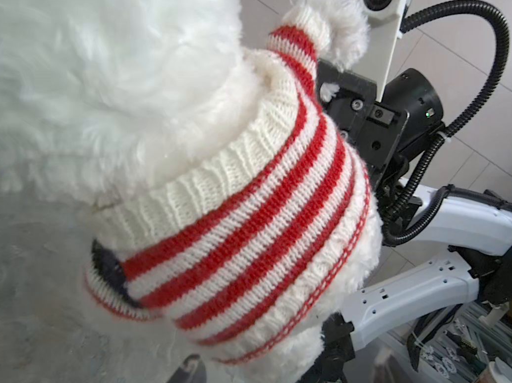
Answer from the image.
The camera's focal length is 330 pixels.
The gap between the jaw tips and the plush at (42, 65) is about 4 in.
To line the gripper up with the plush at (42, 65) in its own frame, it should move 2 in left and 3 in up.
